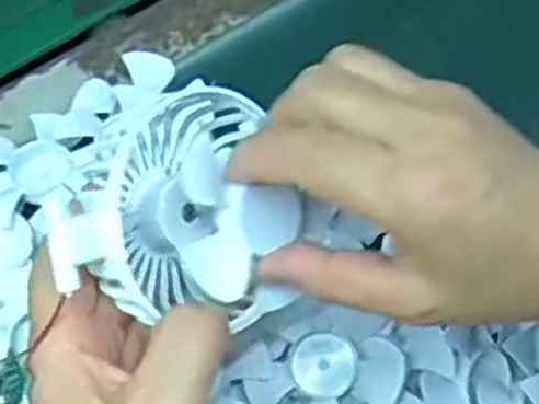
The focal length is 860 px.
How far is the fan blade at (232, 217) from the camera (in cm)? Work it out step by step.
Edge pixels: (291, 188), (211, 300)
True span ~ 5.0 cm
Apparent span = sqrt((291 - 211)**2 + (300 - 188)**2) = 138 px
Distance from the camera = focal length * true span / apparent span = 860 * 5.0 / 138 = 31.2 cm
